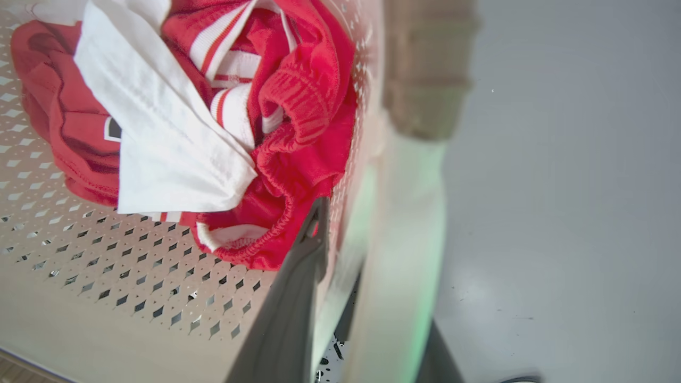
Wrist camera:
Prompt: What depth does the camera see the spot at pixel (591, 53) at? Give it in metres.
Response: Looks like 0.313 m.

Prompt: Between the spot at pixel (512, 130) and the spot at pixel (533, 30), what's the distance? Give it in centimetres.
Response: 12.5 cm or so.

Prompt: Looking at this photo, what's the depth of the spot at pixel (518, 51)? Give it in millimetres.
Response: Depth: 325 mm.

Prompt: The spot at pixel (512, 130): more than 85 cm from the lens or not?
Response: no

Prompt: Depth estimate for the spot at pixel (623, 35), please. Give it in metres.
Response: Roughly 0.297 m from the viewpoint.

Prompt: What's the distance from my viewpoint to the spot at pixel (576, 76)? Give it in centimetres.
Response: Roughly 32.7 cm.

